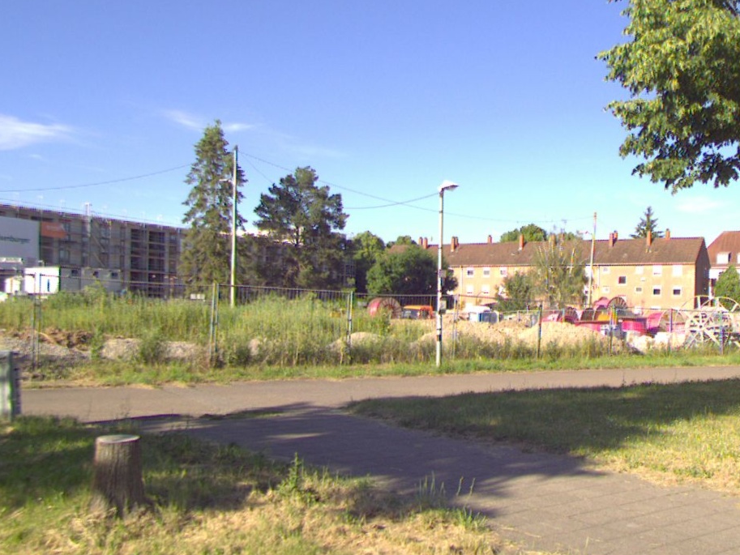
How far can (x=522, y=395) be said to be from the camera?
43.7 ft

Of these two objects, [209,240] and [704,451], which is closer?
[704,451]

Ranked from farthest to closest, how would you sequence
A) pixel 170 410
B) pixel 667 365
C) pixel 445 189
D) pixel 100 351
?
pixel 667 365
pixel 445 189
pixel 100 351
pixel 170 410

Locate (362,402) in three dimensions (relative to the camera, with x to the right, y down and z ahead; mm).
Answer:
(-92, 1848, 12298)

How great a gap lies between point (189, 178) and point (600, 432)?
74186 millimetres

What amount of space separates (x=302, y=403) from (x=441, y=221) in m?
8.28

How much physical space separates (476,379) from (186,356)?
626 centimetres

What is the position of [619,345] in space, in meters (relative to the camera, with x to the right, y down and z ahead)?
(8.40, 2.18, 26.37)

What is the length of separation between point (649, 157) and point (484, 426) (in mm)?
4898

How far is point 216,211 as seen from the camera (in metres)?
78.9

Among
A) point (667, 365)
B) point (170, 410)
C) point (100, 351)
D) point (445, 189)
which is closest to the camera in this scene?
point (170, 410)

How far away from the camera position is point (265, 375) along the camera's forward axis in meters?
16.9

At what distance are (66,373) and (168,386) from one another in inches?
101

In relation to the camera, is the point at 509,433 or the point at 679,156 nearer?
the point at 509,433

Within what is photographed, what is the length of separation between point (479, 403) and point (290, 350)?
7.59 m

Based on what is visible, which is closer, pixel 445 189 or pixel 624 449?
pixel 624 449

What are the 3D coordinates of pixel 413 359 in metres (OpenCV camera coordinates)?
(1.15, 2.04, 20.75)

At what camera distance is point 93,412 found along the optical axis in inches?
443

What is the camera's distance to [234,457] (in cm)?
763

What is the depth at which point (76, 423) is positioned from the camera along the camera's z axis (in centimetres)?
937

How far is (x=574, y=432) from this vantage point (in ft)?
31.3

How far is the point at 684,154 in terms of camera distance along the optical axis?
38.7 ft

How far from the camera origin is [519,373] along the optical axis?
1961cm
